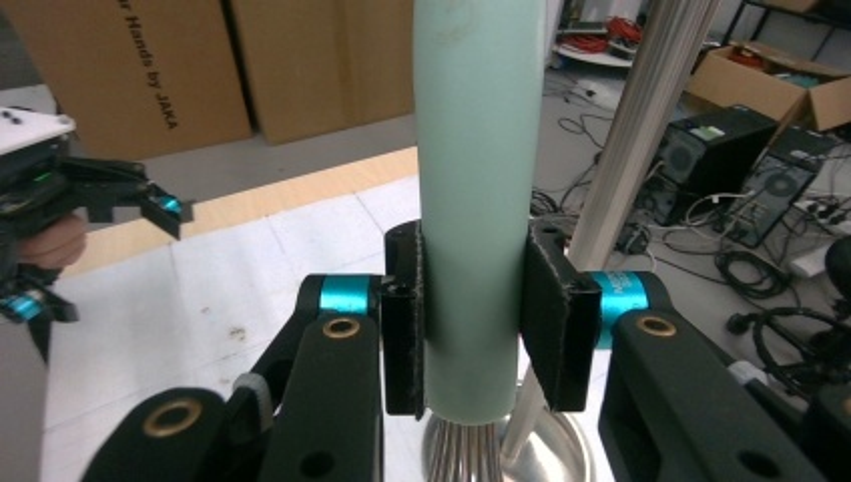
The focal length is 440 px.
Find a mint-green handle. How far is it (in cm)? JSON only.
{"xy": [476, 35], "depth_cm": 7.3}
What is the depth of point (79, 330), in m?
0.457
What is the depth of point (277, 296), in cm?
50.0
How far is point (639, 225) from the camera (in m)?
1.587
